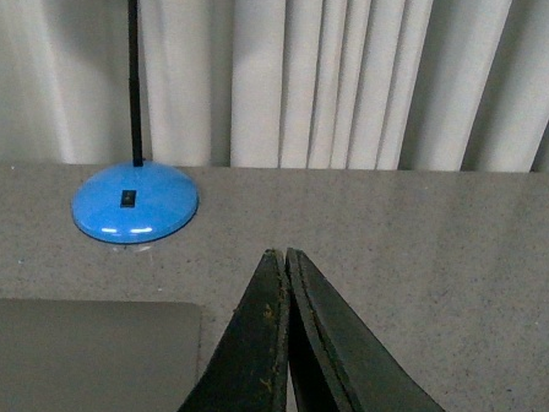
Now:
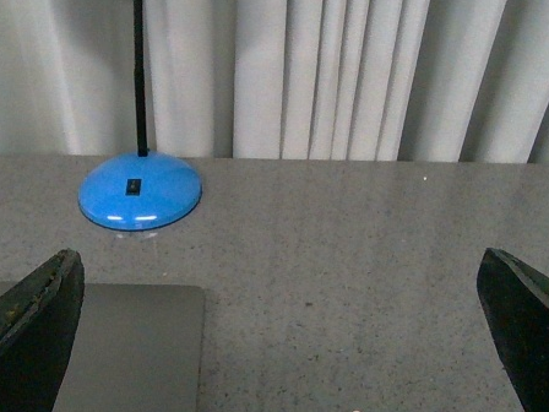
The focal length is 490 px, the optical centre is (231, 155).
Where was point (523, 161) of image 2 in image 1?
[526, 170]
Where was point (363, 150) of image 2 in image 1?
[363, 159]
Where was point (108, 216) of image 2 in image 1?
[102, 228]
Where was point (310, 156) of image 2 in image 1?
[309, 165]
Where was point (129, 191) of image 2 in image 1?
[124, 203]
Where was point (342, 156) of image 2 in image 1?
[342, 165]
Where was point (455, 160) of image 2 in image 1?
[456, 169]
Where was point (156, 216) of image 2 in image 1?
[151, 228]
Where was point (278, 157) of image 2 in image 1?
[277, 166]
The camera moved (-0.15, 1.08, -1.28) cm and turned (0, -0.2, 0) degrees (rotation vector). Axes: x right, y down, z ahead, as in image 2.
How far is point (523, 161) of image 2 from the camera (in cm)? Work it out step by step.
Same point in image 1: (526, 170)
Lens distortion: small
With the camera's turn undone = (526, 170) rotated by (0, 0.2, 0) degrees = (528, 170)
Disparity in y = 170 - 161 = 9 px, too small to triangulate
Estimated depth ≈ 64.0 cm
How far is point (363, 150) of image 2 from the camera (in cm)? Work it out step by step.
Same point in image 1: (363, 159)
Lens distortion: small
With the camera's turn undone = (363, 159) rotated by (0, 0.2, 0) degrees = (365, 159)
Disparity in y = 159 - 150 = 9 px, too small to triangulate
Estimated depth ≈ 63.4 cm
